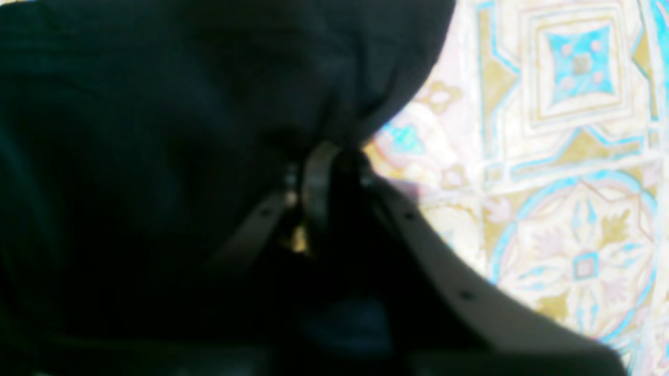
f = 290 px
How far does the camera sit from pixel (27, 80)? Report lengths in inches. 4.0in
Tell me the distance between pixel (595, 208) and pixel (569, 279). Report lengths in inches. 1.4in
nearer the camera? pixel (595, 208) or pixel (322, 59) Pixel (322, 59)
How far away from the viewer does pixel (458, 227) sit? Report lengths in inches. 5.2in
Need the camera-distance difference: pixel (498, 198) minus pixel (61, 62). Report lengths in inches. 1.1in
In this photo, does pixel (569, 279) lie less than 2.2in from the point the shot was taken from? Nope
